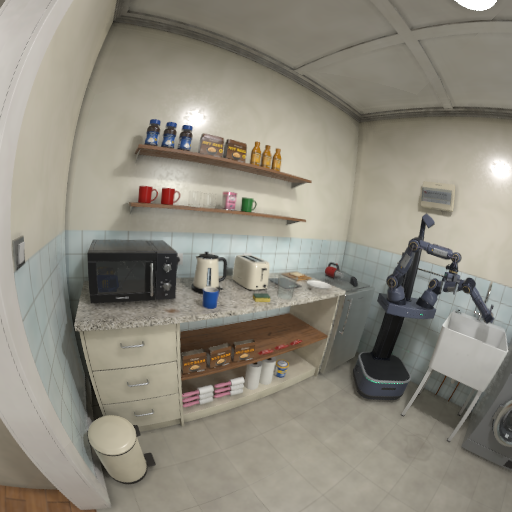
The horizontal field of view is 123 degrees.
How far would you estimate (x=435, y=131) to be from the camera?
5.311 ft

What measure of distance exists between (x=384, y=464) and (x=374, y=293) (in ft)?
5.59

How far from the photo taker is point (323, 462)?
105.4 centimetres

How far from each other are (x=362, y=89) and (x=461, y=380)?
2.54 meters

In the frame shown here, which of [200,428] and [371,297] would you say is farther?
[371,297]

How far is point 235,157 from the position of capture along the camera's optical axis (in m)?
1.43

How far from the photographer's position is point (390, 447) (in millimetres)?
1103

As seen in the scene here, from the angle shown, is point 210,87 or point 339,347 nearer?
point 210,87

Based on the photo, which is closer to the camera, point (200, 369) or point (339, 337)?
point (200, 369)

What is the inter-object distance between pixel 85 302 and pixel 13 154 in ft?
2.84

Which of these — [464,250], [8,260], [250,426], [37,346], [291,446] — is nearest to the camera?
[8,260]

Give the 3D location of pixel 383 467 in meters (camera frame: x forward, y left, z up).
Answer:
(0.945, -0.822, -1.363)

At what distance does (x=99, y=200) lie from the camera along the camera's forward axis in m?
1.19

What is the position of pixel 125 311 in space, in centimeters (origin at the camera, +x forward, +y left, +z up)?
(99.3, 61.8, -26.3)

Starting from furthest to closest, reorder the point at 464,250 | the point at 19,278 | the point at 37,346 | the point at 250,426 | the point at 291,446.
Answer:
1. the point at 464,250
2. the point at 250,426
3. the point at 291,446
4. the point at 37,346
5. the point at 19,278

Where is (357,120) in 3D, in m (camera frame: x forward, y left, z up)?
(2.304, -1.186, 1.584)

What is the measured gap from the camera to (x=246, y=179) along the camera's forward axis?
1.73 m

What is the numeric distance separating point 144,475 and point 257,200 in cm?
201.7

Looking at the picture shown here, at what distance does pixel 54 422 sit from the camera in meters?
0.43

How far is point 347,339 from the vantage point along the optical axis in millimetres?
2043

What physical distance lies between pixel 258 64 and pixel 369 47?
35.13 inches

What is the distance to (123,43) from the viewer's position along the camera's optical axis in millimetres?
940

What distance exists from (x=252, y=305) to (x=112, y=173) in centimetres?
115.1
